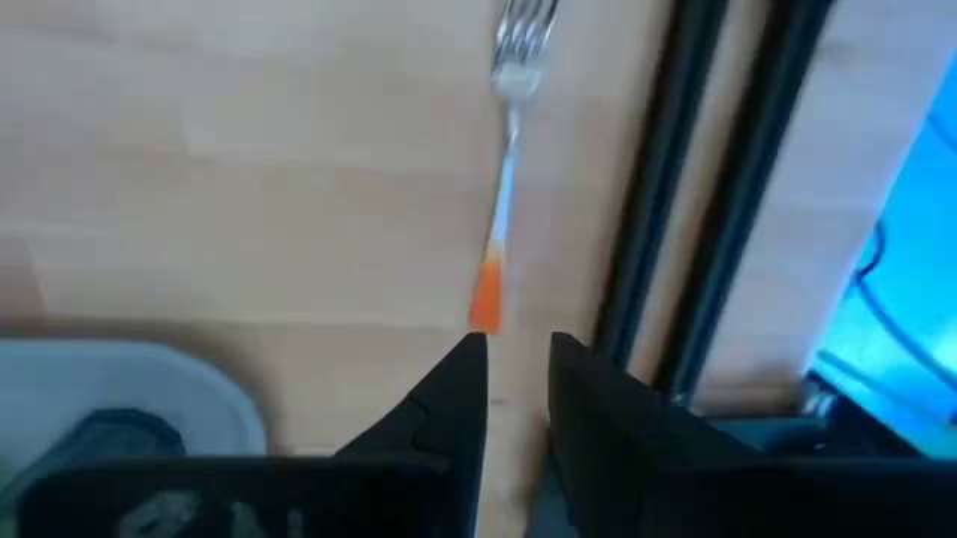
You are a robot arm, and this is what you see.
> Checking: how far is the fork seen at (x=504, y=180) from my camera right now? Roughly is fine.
Close to 266 millimeters.
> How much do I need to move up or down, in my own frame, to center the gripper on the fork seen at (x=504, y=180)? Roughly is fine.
8 millimeters up relative to the gripper axis.
